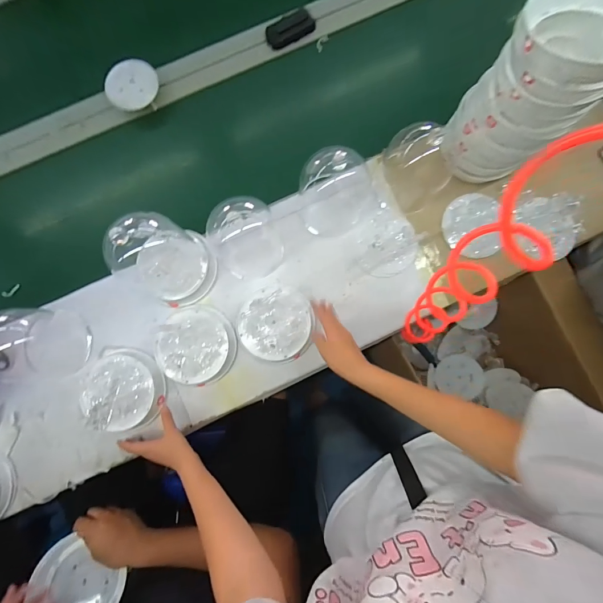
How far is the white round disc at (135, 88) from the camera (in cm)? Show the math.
Opposite edges: (104, 85), (159, 85)
Physical span: about 11.2 cm
Span in pixels = 159 - 104 = 55 px
Focal length: about 330 px
Distance = focal length * physical span / span in pixels = 330 * 11.2 / 55 = 67.2 cm
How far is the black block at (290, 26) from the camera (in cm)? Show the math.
Opposite edges: (266, 42), (311, 16)
Physical span: about 11.3 cm
Span in pixels = sqrt((311 - 266)^2 + (42 - 16)^2) = 52 px
Distance = focal length * physical span / span in pixels = 330 * 11.3 / 52 = 71.7 cm
